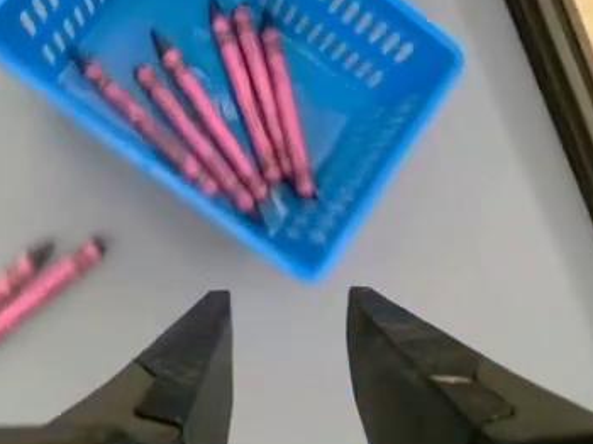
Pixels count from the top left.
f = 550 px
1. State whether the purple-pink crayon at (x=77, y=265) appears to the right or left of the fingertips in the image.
left
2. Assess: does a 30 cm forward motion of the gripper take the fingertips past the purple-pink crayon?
yes
